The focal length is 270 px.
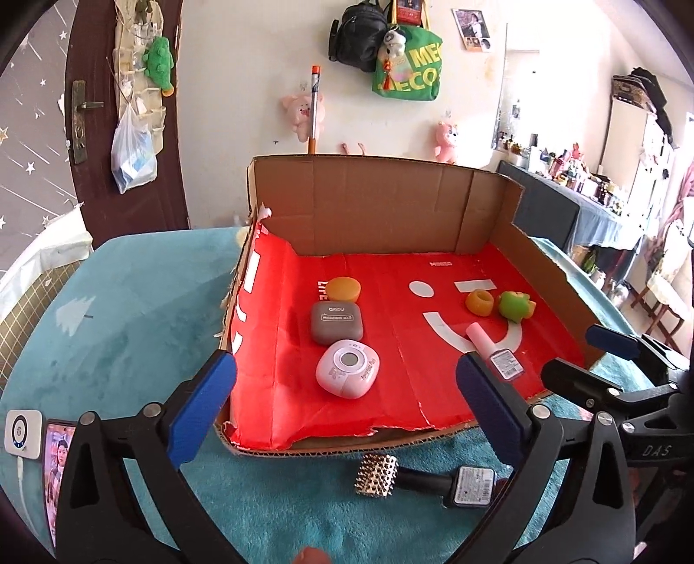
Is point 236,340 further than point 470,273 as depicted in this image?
No

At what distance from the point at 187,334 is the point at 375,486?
0.226 metres

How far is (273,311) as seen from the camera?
248mm

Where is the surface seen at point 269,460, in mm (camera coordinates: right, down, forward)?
(-55, 134, 157)

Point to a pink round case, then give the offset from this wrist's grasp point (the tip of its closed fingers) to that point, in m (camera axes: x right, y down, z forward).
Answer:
(348,368), offset (0.003, 0.036, 0.069)

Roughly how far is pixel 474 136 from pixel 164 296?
162.3cm

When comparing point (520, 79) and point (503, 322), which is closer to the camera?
point (503, 322)

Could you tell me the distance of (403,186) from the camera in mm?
321

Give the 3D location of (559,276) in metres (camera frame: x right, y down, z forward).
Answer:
(0.262, -0.001, 0.249)

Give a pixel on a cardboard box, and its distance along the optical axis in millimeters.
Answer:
(391, 204), 334 millimeters

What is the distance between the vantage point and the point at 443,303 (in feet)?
1.001

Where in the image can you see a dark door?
(97, 173)

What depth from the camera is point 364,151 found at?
127.4cm

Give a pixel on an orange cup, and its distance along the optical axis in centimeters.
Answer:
(479, 302), 28.7 centimeters

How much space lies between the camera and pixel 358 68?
3.267ft

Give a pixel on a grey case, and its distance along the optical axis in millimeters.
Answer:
(337, 322), 246 millimeters

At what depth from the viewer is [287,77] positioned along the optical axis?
984mm

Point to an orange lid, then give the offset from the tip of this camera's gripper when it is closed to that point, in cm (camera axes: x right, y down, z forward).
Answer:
(344, 289), offset (-0.1, -2.2, 15.6)

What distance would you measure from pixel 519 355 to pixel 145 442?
0.321 metres

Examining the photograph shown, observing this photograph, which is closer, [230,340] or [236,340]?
[230,340]

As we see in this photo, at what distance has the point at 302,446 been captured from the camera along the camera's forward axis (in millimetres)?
149

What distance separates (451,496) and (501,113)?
1.763 m

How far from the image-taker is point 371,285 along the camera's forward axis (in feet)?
1.049
